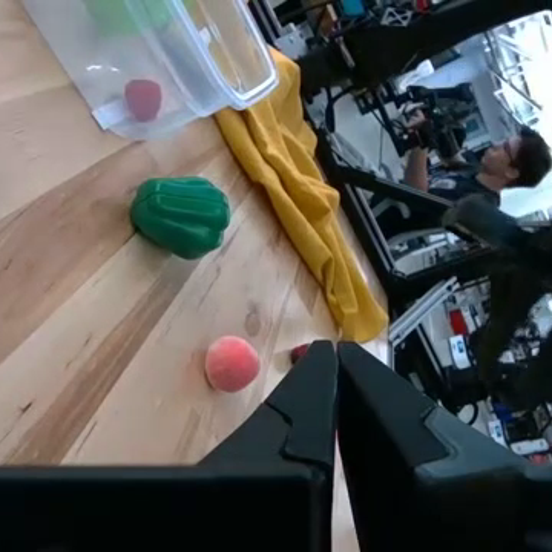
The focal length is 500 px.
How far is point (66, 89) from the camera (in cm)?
27.3
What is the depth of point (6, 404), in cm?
18.5
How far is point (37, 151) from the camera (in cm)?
23.9
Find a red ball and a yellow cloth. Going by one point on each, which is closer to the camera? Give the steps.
Red ball: at (230, 359), depth ≈ 30.1 cm
Yellow cloth: at (269, 135), depth ≈ 50.2 cm
Depths: 30.1 < 50.2
Closer: red ball
